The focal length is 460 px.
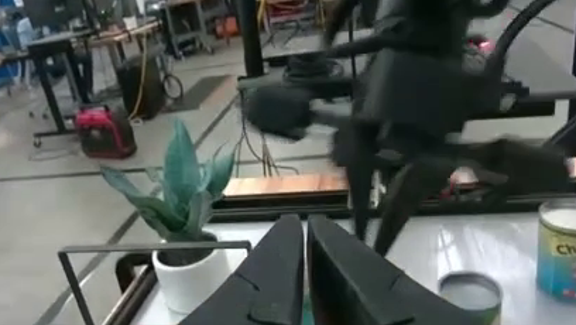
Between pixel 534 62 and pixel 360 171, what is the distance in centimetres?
110.8

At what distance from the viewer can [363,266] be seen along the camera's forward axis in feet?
0.255

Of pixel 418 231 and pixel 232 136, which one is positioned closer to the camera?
pixel 418 231

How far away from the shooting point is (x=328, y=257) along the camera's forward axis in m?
0.082

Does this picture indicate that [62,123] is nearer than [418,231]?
No

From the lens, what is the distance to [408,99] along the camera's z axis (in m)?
0.256

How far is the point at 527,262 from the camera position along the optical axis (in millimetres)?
611

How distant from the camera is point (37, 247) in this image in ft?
8.673

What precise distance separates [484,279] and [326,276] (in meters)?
0.491

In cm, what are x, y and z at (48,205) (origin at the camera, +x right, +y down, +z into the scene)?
(-170.5, 30.6, 315.7)

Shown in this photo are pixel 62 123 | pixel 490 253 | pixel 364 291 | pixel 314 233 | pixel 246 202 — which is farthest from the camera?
pixel 62 123

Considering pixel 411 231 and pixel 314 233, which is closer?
pixel 314 233

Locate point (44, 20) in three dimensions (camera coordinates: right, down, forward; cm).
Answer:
(-221.4, -129.0, 398.9)

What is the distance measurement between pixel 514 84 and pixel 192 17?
539.1cm

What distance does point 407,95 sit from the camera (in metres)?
0.256

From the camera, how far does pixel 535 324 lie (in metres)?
0.517

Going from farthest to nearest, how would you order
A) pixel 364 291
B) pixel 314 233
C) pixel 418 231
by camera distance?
1. pixel 418 231
2. pixel 314 233
3. pixel 364 291

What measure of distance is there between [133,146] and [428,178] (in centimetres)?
387.9

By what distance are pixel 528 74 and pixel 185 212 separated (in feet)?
2.979

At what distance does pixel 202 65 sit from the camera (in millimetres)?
5880

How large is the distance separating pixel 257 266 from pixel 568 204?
57.9 centimetres

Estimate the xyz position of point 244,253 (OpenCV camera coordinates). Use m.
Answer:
(-0.068, 0.142, 0.716)

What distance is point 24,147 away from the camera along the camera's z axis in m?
4.459
